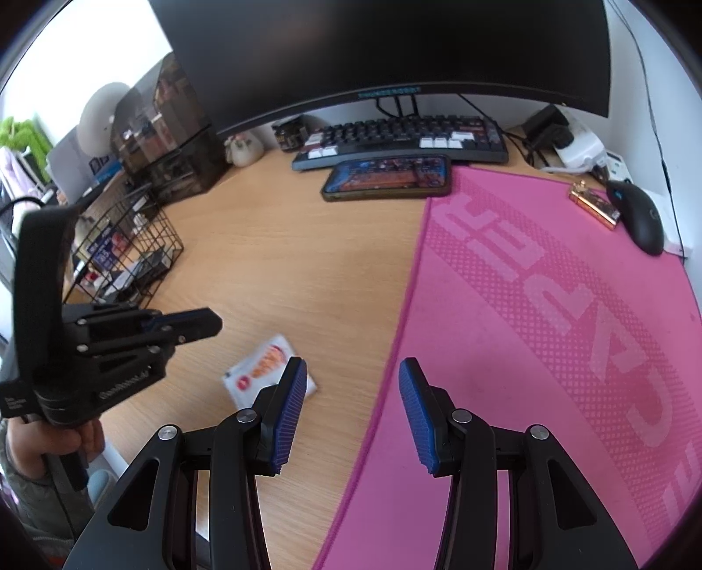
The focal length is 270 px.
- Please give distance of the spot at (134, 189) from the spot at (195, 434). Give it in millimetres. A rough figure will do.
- 658 mm
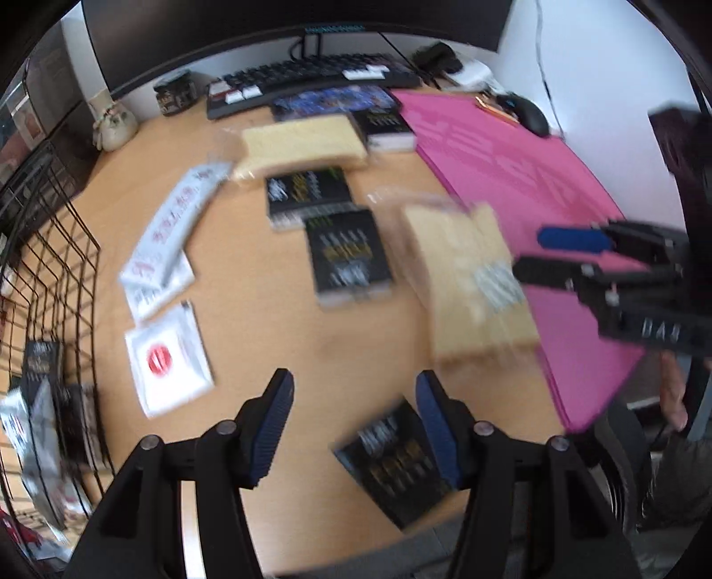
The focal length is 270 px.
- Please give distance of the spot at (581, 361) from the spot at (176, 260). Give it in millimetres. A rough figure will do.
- 330 mm
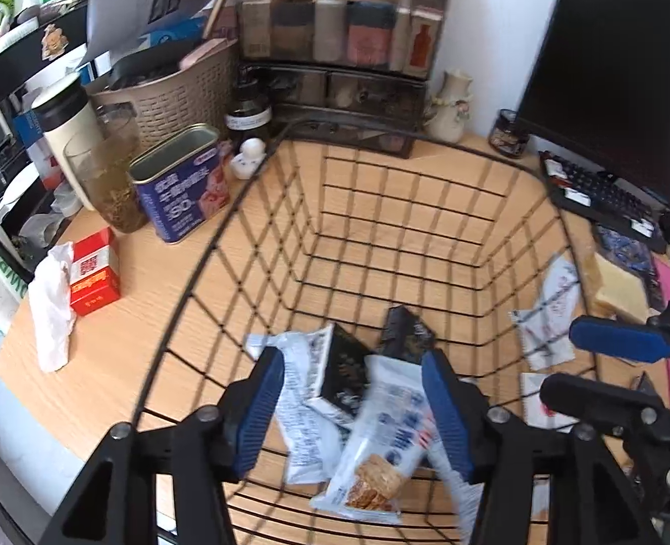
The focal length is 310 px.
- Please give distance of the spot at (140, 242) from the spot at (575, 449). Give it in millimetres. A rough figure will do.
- 374 mm
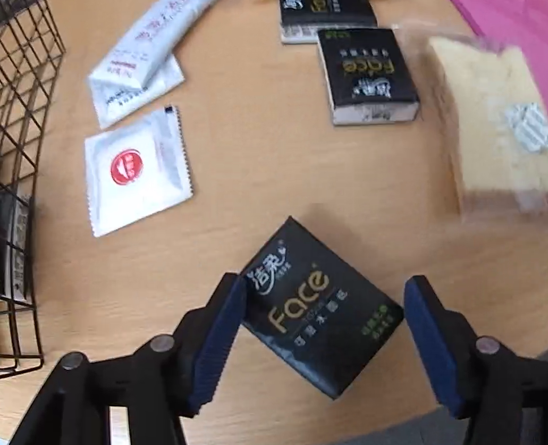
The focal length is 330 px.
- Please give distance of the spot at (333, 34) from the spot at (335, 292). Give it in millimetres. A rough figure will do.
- 143 mm
